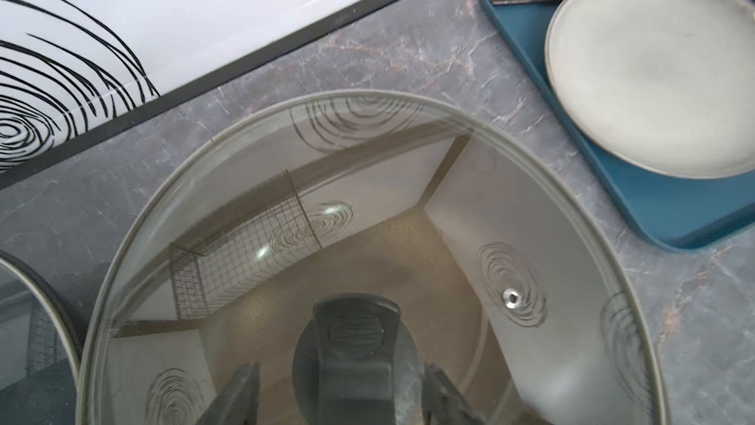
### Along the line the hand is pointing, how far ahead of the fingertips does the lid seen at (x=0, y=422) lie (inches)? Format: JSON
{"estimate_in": 3.8}

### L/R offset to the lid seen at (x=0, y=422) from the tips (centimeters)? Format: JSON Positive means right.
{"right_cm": -27.7}

